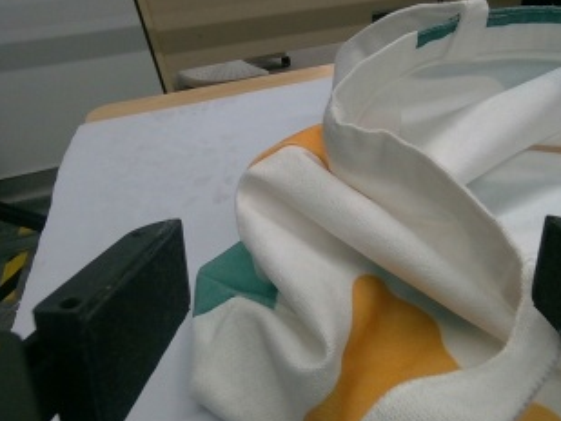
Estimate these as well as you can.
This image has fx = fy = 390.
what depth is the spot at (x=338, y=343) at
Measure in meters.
The camera sees the spot at (x=338, y=343) at a depth of 0.14 meters.
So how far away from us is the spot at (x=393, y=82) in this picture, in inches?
The spot at (x=393, y=82) lies at roughly 8 inches from the camera.
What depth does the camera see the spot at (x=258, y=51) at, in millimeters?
The range from the camera to the spot at (x=258, y=51) is 1402 millimeters.
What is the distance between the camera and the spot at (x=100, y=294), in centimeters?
From the viewpoint of this photo, the spot at (x=100, y=294) is 7 centimeters away.
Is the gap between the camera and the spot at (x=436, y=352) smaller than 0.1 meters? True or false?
false
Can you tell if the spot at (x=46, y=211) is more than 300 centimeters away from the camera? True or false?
false
